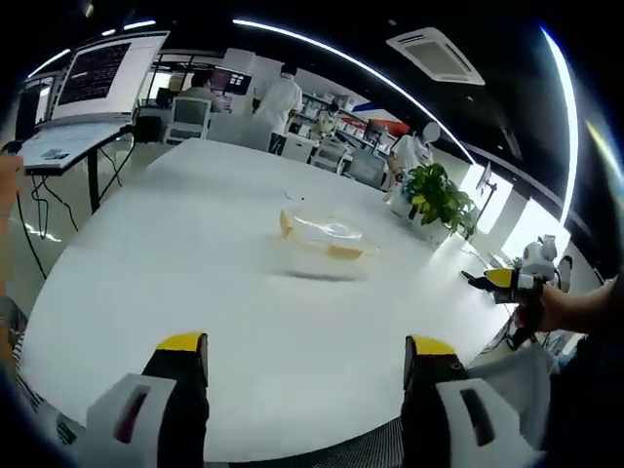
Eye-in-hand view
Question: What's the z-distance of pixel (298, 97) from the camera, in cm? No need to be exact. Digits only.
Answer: 232

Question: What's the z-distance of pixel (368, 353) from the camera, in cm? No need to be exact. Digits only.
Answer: 25

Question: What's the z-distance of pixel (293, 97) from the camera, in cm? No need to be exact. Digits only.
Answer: 225

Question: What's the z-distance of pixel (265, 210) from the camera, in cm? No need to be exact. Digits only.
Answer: 49

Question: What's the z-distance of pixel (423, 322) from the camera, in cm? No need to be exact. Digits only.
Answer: 35

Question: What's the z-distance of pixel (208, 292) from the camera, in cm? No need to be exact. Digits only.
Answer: 24

